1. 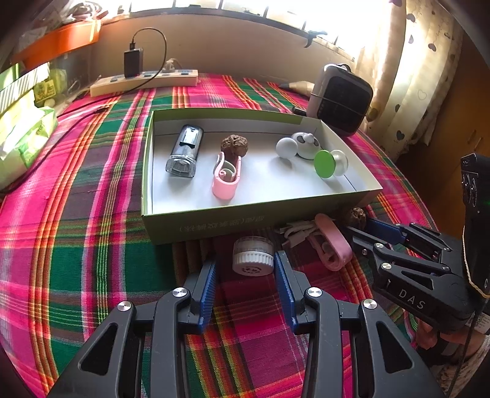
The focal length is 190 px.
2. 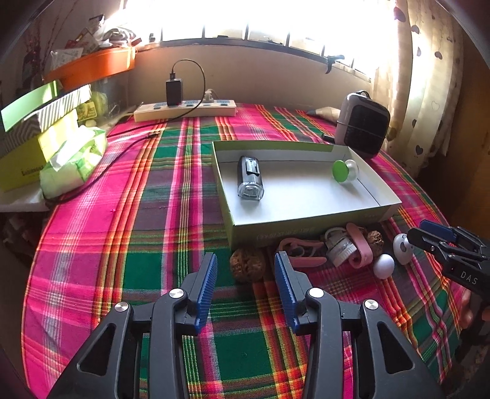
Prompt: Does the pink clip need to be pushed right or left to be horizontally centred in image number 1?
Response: left

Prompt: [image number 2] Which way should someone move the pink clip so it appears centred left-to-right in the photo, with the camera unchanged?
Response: left

